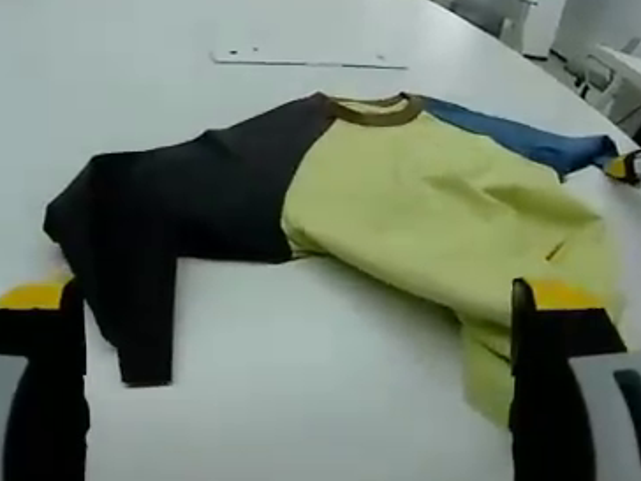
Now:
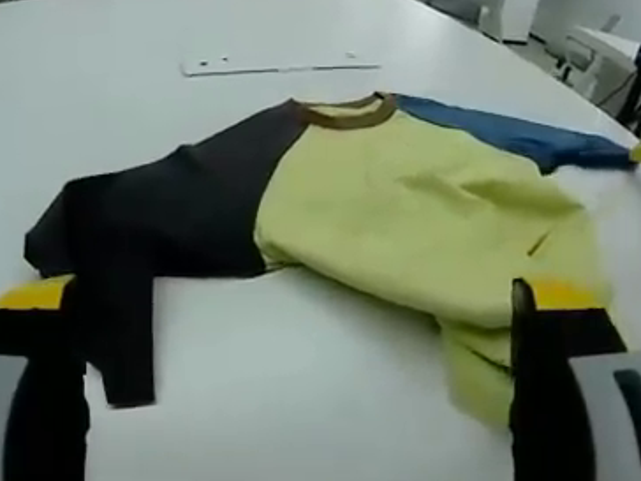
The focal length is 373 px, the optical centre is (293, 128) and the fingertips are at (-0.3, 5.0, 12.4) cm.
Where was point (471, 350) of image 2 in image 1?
[489, 348]
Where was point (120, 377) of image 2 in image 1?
[137, 357]
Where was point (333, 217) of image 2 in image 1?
[360, 210]
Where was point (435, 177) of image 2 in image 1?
[460, 179]
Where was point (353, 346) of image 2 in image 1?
[373, 338]
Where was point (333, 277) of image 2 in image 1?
[359, 268]
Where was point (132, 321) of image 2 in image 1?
[153, 301]
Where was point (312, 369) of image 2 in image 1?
[333, 357]
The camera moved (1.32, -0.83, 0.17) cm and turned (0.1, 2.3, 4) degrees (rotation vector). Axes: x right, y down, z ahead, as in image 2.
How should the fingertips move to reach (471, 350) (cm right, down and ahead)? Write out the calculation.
Same point in image 1: (489, 348)
Lens distortion: too large to triangulate
Depth by eye ≈ 17.3 cm
Right of the camera ≈ 10.6 cm
Down from the camera ≈ 13.1 cm
Offset = (right, down, depth) - fingertips = (10.6, 13.1, 17.3) - (-0.3, 5.0, 12.4) = (10.9, 8.1, 4.9) cm
Would the fingertips close on that exact spot? no
